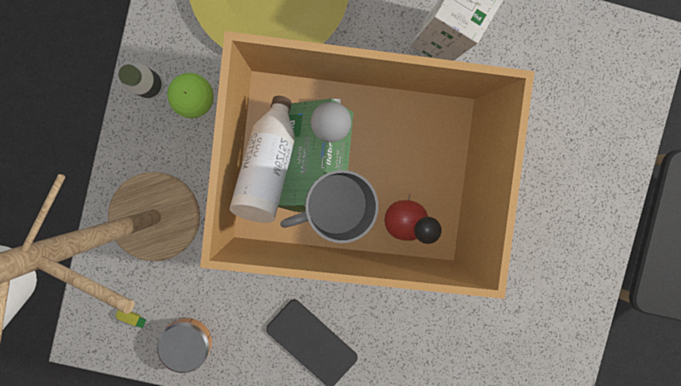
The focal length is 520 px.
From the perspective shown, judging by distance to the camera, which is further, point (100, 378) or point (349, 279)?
point (100, 378)

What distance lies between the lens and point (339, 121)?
0.711 m

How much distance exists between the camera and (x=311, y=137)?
0.775 meters

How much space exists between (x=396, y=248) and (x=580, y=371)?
40.1cm

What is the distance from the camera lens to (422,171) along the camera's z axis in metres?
0.896

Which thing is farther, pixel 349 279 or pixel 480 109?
pixel 480 109

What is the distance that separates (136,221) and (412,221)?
413 mm

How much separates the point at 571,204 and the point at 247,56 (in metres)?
0.603

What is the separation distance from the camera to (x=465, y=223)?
86.6 cm

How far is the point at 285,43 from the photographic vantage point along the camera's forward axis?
0.659m

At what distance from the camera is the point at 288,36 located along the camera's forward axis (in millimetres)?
866

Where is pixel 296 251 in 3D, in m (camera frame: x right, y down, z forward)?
(-0.068, 0.091, 0.816)

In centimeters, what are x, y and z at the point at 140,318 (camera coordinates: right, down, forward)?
(-33.4, 21.1, 87.6)

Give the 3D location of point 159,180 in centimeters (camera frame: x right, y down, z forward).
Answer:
(-29.9, -2.1, 86.2)

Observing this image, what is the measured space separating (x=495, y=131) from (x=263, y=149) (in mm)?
340

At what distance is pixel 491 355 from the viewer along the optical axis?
0.924 m

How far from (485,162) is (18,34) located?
5.278ft

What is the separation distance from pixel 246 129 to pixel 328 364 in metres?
0.425

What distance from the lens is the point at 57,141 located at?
1.710 m

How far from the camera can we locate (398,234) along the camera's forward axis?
0.838m

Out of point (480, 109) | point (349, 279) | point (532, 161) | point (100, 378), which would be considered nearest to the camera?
point (349, 279)

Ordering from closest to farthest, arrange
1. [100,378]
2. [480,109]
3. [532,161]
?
[480,109], [532,161], [100,378]
